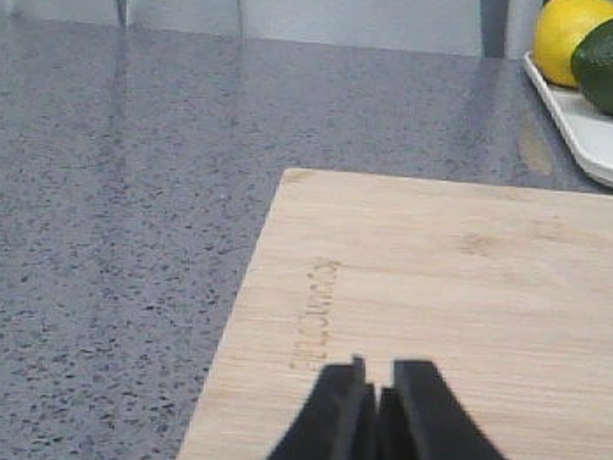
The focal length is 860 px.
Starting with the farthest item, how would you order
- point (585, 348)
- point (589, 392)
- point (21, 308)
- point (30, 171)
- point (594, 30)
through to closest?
point (594, 30) > point (30, 171) > point (21, 308) > point (585, 348) > point (589, 392)

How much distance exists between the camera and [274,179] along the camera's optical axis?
1.356ft

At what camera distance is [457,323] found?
26.9 centimetres

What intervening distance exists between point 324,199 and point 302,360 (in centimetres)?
11.7

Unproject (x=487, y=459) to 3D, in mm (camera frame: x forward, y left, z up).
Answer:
(90, -19, -24)

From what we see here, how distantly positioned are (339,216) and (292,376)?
0.355 ft

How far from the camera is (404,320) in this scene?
10.64 inches

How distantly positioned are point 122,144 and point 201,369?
209 millimetres

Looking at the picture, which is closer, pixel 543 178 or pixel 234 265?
pixel 234 265

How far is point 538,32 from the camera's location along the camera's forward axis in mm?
586

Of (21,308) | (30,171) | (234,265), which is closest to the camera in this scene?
(21,308)

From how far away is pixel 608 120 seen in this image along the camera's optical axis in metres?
0.52

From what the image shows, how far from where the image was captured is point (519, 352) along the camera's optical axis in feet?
0.84

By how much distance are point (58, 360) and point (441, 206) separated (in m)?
0.16

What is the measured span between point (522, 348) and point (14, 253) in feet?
0.63

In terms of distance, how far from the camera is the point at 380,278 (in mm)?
294

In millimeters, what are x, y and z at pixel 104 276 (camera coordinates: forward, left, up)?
(320, 73, -17)

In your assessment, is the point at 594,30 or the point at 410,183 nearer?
the point at 410,183

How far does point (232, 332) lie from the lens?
26.0cm

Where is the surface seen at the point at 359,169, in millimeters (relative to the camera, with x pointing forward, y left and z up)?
(434, -27, 31)

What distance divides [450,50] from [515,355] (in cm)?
46.1

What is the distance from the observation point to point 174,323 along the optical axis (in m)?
0.29
